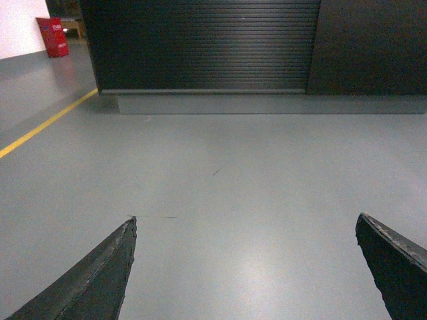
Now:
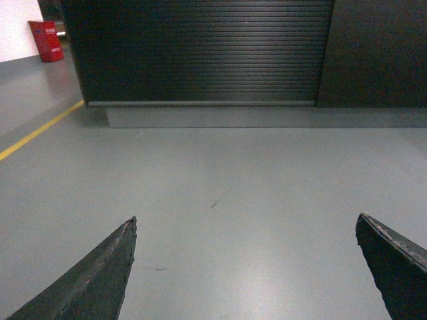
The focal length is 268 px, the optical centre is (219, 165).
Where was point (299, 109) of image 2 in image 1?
[292, 97]
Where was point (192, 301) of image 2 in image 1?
[198, 241]
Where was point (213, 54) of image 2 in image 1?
[214, 46]
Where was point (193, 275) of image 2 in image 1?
[198, 224]
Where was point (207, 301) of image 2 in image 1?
[210, 241]
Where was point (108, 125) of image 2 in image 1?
[119, 112]
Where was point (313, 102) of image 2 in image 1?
[304, 90]
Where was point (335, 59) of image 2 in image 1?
[323, 51]
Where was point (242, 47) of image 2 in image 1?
[240, 40]
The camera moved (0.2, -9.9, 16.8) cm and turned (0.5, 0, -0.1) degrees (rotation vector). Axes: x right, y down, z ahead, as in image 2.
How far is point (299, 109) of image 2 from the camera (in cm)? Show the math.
Same point in image 1: (292, 97)
Lens distortion: small
With the camera's turn undone = (292, 97) rotated by (-0.5, 0, 0.1) degrees = (292, 100)
Parallax in y = 100 - 109 = -9 px, too small to triangulate
Depth by eye ≈ 157.5 cm
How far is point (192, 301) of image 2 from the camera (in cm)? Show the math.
Same point in image 1: (198, 241)
Lens distortion: small
With the camera's turn undone = (198, 241) rotated by (-0.5, 0, 0.1) degrees = (198, 243)
Parallax in y = 243 - 301 = -58 px
Pixels from centre = 243 - 165 = 78 px
Depth = (focal length × move down - pixels from centre × move ahead) / parallax = (268 × (-9.9) - 78 × 16.8) / (-58) = (-2653.2 - 1310.4) / (-58) = -3963.6 / (-58) = 68.3 cm
